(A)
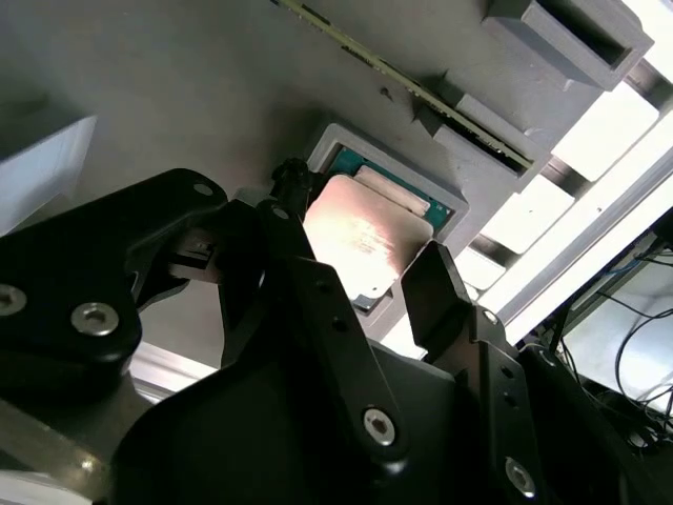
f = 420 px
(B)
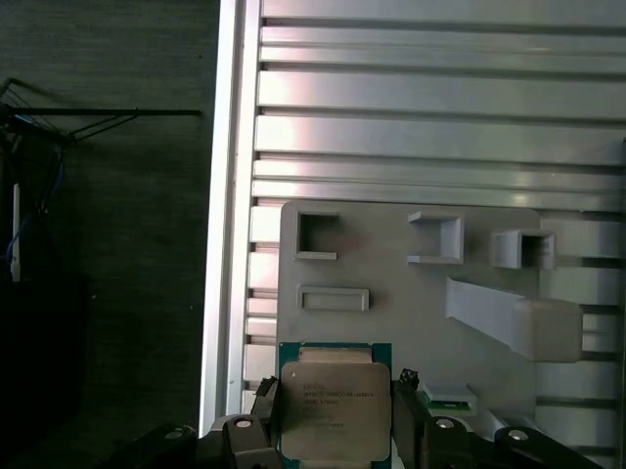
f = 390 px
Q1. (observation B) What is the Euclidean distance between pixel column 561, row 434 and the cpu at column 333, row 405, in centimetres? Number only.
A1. 28.5

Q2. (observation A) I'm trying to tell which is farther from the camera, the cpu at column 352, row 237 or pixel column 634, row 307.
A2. pixel column 634, row 307

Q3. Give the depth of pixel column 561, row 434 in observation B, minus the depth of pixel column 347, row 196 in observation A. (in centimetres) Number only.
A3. 18.5

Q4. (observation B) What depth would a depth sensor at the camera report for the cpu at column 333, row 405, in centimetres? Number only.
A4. 15.2

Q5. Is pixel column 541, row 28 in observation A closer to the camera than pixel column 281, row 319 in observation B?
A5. yep

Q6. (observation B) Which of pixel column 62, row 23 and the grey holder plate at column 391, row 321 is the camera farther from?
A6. pixel column 62, row 23

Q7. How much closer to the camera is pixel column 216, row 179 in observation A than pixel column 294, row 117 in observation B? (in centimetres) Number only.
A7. 18.5

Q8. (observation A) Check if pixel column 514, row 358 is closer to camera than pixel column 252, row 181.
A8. yep

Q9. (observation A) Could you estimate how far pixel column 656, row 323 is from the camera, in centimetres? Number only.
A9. 115.8

